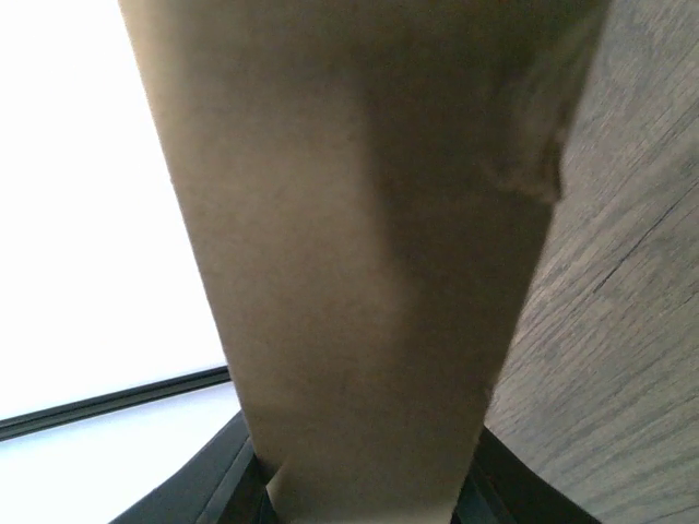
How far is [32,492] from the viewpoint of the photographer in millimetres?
752

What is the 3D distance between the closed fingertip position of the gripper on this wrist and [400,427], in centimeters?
3.3

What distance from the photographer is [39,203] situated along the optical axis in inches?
20.90

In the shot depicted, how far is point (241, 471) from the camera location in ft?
0.20

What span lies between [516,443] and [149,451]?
2.476ft

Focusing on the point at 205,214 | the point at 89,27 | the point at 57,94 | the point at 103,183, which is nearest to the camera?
the point at 205,214

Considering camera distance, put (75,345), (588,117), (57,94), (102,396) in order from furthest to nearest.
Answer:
(102,396) > (75,345) > (57,94) > (588,117)

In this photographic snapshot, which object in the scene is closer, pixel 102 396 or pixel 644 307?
pixel 644 307

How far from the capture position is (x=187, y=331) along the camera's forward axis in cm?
83.8

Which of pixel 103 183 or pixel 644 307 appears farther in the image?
pixel 103 183

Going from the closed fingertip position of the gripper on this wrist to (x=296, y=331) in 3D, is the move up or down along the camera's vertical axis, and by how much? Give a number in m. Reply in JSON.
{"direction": "up", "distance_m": 0.025}

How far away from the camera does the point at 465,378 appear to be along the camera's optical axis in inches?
2.33

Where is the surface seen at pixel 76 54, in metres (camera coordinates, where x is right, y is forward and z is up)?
(-0.280, 0.436, 0.215)

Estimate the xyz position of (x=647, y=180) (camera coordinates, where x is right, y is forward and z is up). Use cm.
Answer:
(17.4, 24.5, 4.7)

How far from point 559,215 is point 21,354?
0.82 meters

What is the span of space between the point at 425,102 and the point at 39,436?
1.04 metres

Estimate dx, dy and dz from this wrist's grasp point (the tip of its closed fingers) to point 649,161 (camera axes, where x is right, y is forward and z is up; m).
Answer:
(0.172, 0.147, 0.092)

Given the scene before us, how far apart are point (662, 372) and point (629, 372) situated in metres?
0.02

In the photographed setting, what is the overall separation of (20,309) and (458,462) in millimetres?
764

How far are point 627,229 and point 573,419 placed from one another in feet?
0.48

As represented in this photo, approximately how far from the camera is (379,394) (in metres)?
0.06

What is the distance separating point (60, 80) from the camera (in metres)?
0.45

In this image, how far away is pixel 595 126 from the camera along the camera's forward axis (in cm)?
26.7

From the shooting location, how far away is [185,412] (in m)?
0.91

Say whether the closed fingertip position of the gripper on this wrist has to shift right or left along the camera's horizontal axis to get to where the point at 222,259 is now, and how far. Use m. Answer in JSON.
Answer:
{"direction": "left", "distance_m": 0.017}

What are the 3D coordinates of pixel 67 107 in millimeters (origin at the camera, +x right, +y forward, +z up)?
(-310, 466, 171)
